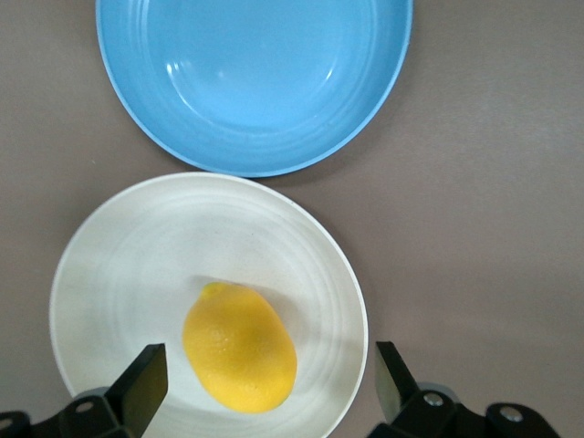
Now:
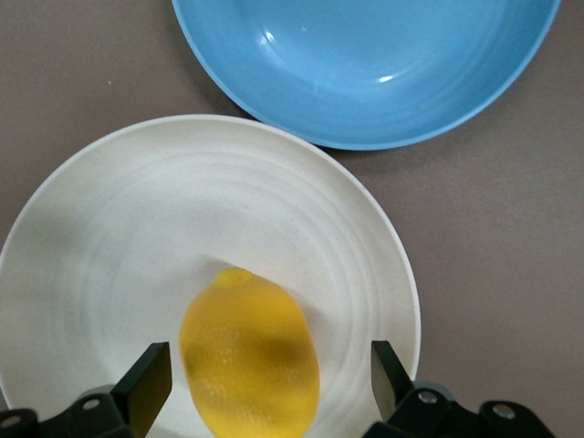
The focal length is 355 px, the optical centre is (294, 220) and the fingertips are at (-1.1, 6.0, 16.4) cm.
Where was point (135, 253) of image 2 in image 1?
[144, 284]
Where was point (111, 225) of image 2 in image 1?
[122, 269]
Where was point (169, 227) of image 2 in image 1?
[164, 261]
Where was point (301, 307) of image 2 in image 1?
[272, 300]
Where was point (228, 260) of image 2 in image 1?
[213, 275]
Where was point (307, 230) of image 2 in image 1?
[266, 239]
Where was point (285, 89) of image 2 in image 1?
[222, 136]
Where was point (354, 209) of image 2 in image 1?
[293, 217]
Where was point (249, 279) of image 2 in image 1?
[223, 289]
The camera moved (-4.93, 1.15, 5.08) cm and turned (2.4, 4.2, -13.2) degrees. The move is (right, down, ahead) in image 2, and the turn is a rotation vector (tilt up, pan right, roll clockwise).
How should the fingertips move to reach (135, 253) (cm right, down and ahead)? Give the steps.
Match in image 1: (144, 284)
Lens distortion: small
With the camera's turn undone = (144, 284) rotated by (-2.4, -4.2, 13.2) degrees = (98, 261)
Parallax in x = 98 - 135 = -37 px
Pixels from centre = 98 - 294 = -196 px
Depth = (focal length · move right - pixels from centre · move ahead) / parallax = (355 · (-4.93) - (-196) · 5.08) / (-37) = (-1750.15 - (-995.68)) / (-37) = -754.47 / (-37) = 20.4 cm
Right of the camera = (x - centre x) · depth / focal length = (135 - 294) · 20.4 / 355 = -9.1 cm
Down from the camera = (y - centre y) · depth / focal length = (253 - 220) · 20.4 / 355 = 1.9 cm
From the fingertips = (right, down, depth) - fingertips = (-9.1, 1.9, 20.4) - (-1.1, 6.0, 16.4) = (-8.0, -4.1, 4.0) cm
If I closed now, would that point be between the fingertips? no
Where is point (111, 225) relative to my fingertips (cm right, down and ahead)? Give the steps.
Match in image 1: (122, 269)
Lens distortion: small
With the camera's turn undone = (122, 269) rotated by (-2.4, -4.2, 13.2) degrees = (79, 241)
Parallax in x = 79 - 111 = -32 px
Pixels from centre = 79 - 294 = -215 px
Depth = (focal length · move right - pixels from centre · move ahead) / parallax = (355 · (-4.93) - (-215) · 5.08) / (-32) = (-1750.15 - (-1092.2)) / (-32) = -657.95 / (-32) = 20.6 cm
Right of the camera = (x - centre x) · depth / focal length = (111 - 294) · 20.6 / 355 = -10.6 cm
Down from the camera = (y - centre y) · depth / focal length = (225 - 220) · 20.6 / 355 = 0.3 cm
From the fingertips = (right, down, depth) - fingertips = (-10.6, 0.3, 20.6) - (-1.1, 6.0, 16.4) = (-9.5, -5.7, 4.2) cm
If I closed now, would that point be between the fingertips? no
